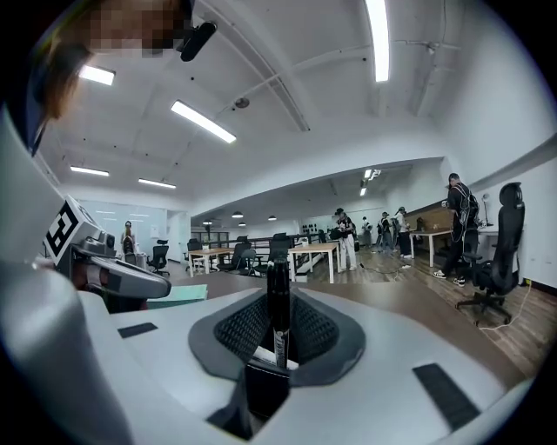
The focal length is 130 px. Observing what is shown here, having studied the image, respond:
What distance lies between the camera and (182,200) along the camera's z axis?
4.986 meters

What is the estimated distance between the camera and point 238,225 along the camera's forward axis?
5.301m

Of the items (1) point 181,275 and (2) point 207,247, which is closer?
(1) point 181,275

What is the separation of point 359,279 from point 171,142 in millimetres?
5366

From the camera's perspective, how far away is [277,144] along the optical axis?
3.087 m

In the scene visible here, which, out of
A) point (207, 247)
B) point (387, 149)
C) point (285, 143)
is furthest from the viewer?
point (207, 247)

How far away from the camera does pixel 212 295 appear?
47.3 cm

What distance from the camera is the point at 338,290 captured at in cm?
45.6

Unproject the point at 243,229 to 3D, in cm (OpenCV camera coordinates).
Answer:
(-149.0, 35.4, 533.2)

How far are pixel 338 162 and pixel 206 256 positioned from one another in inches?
141.79

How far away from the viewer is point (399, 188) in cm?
400.7

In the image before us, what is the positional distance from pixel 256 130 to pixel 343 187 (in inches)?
152.14

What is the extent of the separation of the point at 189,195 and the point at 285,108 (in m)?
5.316

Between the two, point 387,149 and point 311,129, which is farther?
point 311,129

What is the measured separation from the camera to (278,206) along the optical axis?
5045 millimetres

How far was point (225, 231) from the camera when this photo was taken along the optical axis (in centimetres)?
551.2

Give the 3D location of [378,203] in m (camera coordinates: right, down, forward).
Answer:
(4.015, -0.715, 4.590)

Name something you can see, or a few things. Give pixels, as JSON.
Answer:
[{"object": "black marker", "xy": [277, 300]}]
